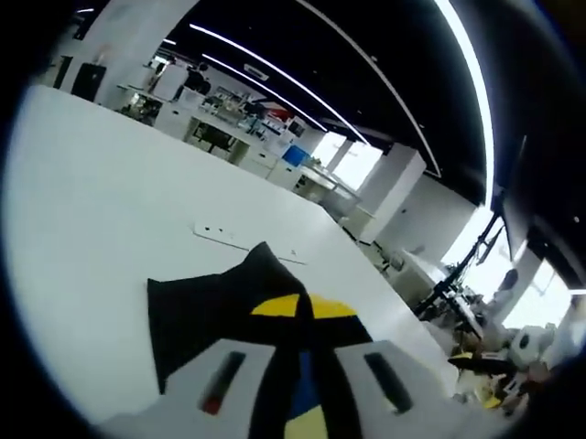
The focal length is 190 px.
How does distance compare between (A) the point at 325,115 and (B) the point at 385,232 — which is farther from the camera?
(A) the point at 325,115

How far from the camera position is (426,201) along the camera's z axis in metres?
4.46

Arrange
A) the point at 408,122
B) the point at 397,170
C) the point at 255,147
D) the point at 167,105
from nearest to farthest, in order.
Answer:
the point at 167,105
the point at 255,147
the point at 408,122
the point at 397,170

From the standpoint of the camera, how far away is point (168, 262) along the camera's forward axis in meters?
0.23

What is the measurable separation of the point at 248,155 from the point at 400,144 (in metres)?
3.88

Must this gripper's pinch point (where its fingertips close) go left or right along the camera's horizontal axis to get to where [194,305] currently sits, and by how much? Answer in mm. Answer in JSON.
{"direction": "left", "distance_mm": 139}

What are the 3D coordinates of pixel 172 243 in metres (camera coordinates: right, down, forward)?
(-0.219, 0.049, 0.272)

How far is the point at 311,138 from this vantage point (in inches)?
241.22

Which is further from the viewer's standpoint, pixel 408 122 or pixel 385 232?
pixel 385 232

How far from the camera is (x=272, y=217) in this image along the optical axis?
0.64 meters

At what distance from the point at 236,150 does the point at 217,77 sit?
4.74m

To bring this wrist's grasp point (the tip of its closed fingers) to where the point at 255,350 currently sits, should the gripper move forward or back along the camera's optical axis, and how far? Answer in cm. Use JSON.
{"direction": "back", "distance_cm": 6.8}

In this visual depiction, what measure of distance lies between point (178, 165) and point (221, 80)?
661.7 centimetres

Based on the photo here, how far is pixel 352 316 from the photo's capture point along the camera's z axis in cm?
8.5

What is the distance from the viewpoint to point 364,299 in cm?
49.7

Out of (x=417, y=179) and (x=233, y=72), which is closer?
(x=417, y=179)

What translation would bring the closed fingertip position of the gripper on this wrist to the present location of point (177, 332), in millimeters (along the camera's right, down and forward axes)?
(-140, 85, 32)

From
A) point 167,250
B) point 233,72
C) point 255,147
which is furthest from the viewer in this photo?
point 233,72

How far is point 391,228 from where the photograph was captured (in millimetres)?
5007

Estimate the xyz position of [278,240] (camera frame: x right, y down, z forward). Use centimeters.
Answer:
(-6.2, 7.1, 52.0)

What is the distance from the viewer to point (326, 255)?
0.62 m

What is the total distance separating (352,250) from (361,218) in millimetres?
3226

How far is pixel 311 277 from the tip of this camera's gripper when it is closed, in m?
0.34

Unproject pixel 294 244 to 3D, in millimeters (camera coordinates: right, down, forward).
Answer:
(-21, 85, 553)

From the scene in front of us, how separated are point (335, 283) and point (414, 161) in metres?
4.54

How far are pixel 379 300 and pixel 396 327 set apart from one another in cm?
11.8

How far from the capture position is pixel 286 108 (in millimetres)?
5800
